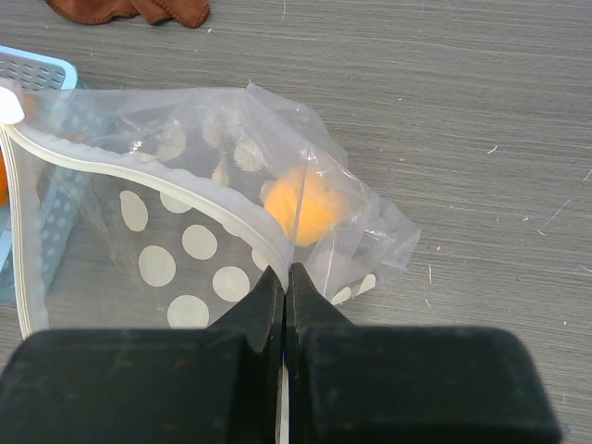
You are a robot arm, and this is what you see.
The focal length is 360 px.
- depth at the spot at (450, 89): 363 mm
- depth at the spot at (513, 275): 326 mm
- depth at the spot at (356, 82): 369 mm
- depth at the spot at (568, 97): 354 mm
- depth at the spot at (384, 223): 331 mm
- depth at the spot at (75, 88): 294 mm
